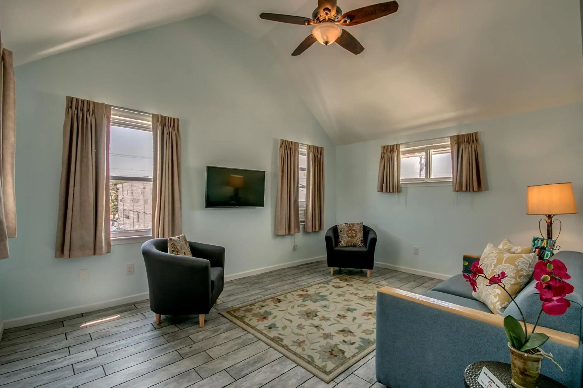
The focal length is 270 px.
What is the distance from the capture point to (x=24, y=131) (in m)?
2.67

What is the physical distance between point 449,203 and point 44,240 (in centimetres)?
515

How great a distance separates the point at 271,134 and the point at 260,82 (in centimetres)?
85

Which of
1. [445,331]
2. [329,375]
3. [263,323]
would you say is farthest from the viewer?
[263,323]

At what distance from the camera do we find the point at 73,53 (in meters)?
2.89

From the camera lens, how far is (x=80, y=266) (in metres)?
2.94

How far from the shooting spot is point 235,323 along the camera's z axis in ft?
9.00

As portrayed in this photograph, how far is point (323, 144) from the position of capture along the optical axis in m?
5.66

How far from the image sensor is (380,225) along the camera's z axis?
5094mm

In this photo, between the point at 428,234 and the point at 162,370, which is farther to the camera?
the point at 428,234

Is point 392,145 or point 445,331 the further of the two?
point 392,145

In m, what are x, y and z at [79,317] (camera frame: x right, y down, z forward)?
(-2.21, 1.29, 2.85)

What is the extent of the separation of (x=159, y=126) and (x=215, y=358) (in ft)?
8.90

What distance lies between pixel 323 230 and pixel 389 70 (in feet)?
10.2

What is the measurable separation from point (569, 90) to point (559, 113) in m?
0.29

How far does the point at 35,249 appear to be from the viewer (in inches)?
107

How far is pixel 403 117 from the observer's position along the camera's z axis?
4461 millimetres

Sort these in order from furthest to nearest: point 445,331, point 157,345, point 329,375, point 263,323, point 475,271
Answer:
point 263,323, point 157,345, point 329,375, point 445,331, point 475,271

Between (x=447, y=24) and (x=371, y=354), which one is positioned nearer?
(x=371, y=354)

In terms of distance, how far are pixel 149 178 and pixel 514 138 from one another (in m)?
4.79

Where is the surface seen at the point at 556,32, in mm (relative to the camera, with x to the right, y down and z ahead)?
(2619, -1602, 2707)

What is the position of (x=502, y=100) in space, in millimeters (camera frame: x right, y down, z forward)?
(2718, -1208, 3520)

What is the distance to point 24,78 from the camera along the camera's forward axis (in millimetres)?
2648
